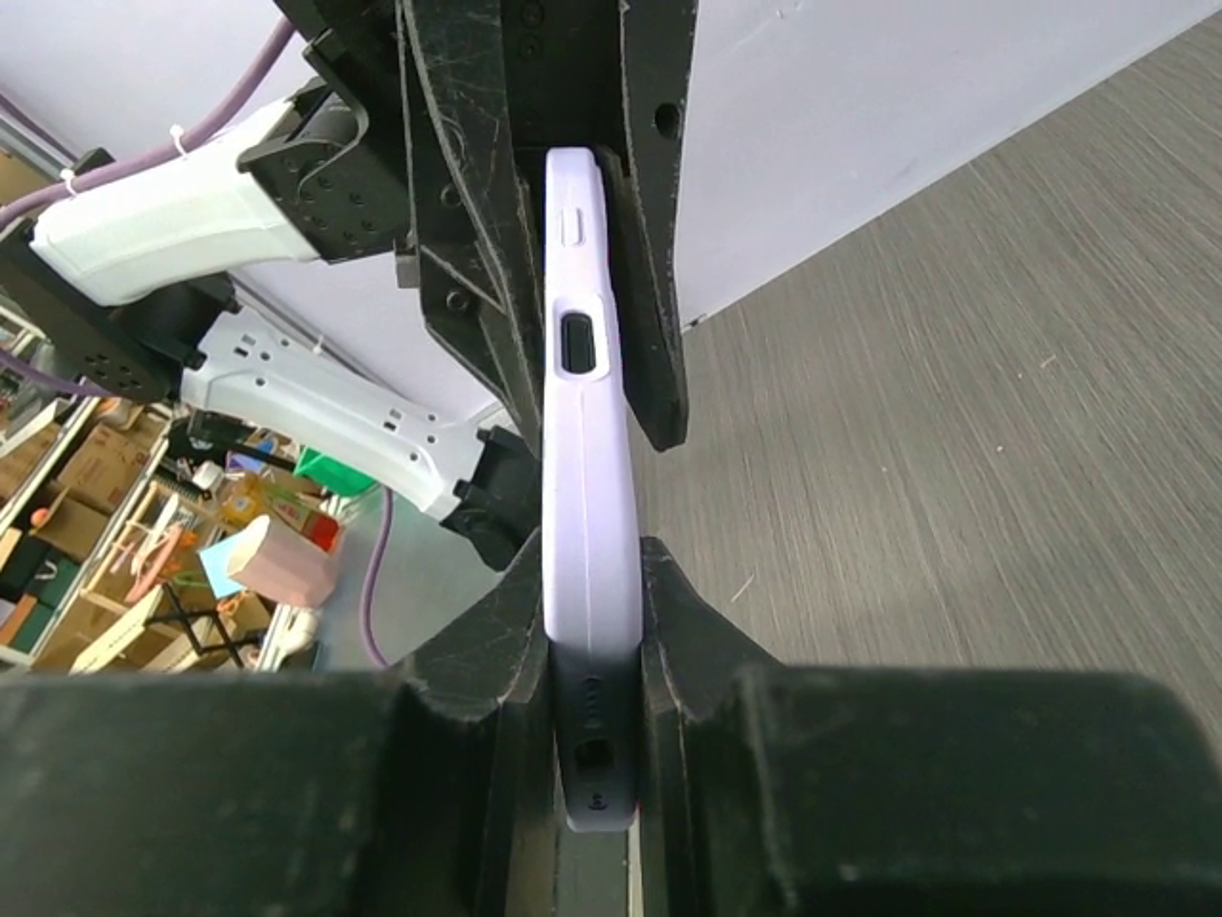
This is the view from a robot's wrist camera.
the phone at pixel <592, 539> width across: 1cm
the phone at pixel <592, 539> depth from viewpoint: 9cm
